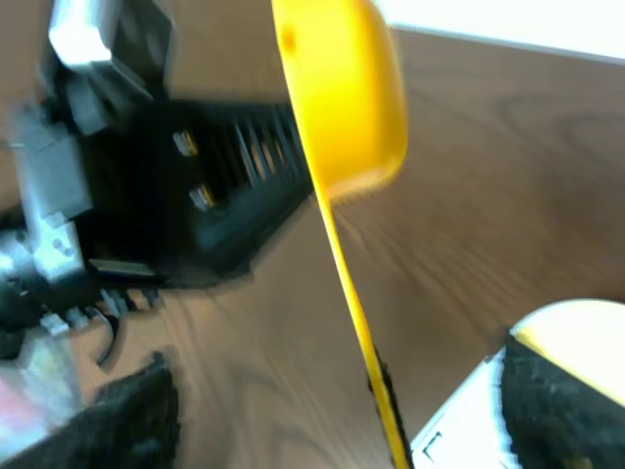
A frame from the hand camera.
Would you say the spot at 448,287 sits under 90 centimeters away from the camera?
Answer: Yes
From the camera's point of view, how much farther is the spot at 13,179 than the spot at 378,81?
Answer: Approximately 61.6 centimeters.
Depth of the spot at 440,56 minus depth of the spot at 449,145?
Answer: 9.4 centimeters more distance.
